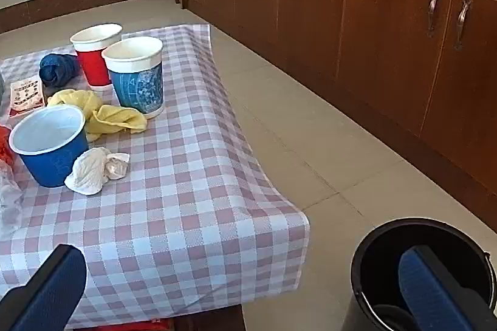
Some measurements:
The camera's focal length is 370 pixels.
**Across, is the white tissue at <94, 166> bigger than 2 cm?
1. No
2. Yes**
2

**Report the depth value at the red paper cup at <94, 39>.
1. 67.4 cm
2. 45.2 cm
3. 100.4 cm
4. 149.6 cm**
2

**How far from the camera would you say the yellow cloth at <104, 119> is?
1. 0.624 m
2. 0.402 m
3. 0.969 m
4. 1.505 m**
2

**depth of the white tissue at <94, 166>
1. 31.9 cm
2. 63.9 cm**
1

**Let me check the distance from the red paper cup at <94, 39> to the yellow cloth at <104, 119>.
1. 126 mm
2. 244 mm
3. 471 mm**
1

